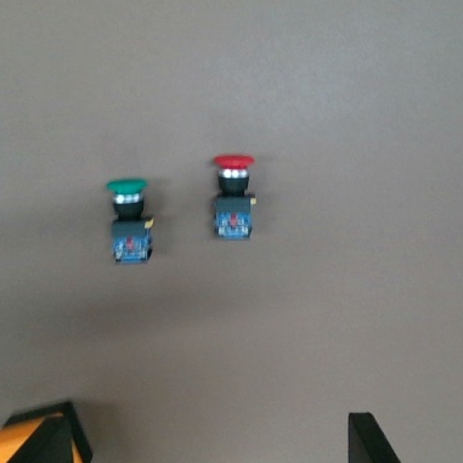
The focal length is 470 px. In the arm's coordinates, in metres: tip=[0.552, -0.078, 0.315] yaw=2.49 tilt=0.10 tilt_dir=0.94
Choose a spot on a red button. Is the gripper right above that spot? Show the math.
Red button: at (232, 195)
Where the gripper would land: (226, 240)
Error right in the image ≈ 0.007 m
Error up in the image ≈ 0.048 m
Image right, in the arm's axes = (cos(yaw), sin(yaw)) = (cos(2.49), sin(2.49)) = (-0.795, 0.606)
Image up, in the arm's axes = (-sin(yaw), cos(yaw)) = (-0.606, -0.795)
Move = error right × image right + error up × image up = 0.007 × (-0.795, 0.606) + 0.048 × (-0.606, -0.795) = (-0.035, -0.034) m
New position = tip + move = (0.552, -0.078) + (-0.035, -0.034) = (0.517, -0.112) m
Distance to move = √((-0.035)² + (-0.034)²) = 0.049 m
Lined up (within 0.02 m)? 0.049 ≥ 0.02, so no
